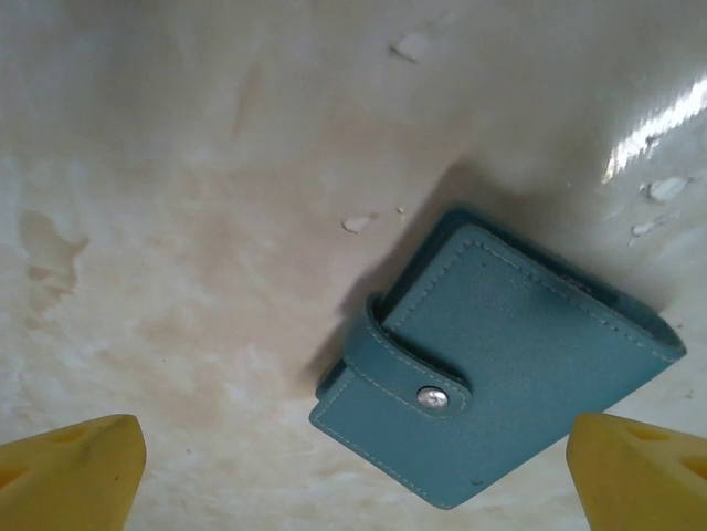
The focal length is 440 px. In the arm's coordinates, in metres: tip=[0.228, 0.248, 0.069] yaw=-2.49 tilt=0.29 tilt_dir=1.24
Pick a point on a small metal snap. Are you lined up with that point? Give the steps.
Small metal snap: at (432, 397)
Going straight down, the gripper lands at: (390, 310)
Gap right in the image: about 0.015 m
Gap up in the image: about -0.028 m
Image right, in the arm's axes = (cos(yaw), sin(yaw)) = (cos(-2.49), sin(-2.49)) = (-0.795, -0.606)
Image up, in the arm's axes = (-sin(yaw), cos(yaw)) = (0.606, -0.795)
Move = gap right * image right + gap up * image up = 0.015 * (-0.795, -0.606) + (-0.028) * (0.606, -0.795) = (-0.029, 0.013) m
Goal = tip + move = (0.228, 0.248) + (-0.029, 0.013) = (0.199, 0.261) m
Distance to move = sqrt((-0.029)^2 + 0.013^2) = 0.032 m
Lined up (within 0.02 m)? 0.032 >= 0.02, so no
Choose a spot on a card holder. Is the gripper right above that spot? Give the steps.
Card holder: at (497, 354)
Going straight down, the gripper lands at: (390, 310)
Gap right in the image: about 0.031 m
Gap up in the image: about -0.010 m
Image right, in the arm's axes = (cos(yaw), sin(yaw)) = (cos(-2.49), sin(-2.49)) = (-0.795, -0.606)
Image up, in the arm's axes = (-sin(yaw), cos(yaw)) = (0.606, -0.795)
Move = gap right * image right + gap up * image up = 0.031 * (-0.795, -0.606) + (-0.010) * (0.606, -0.795) = (-0.031, -0.011) m
Goal = tip + move = (0.228, 0.248) + (-0.031, -0.011) = (0.197, 0.237) m
Distance to move = sqrt((-0.031)^2 + (-0.011)^2) = 0.033 m
Lined up (within 0.02 m)? 0.033 >= 0.02, so no
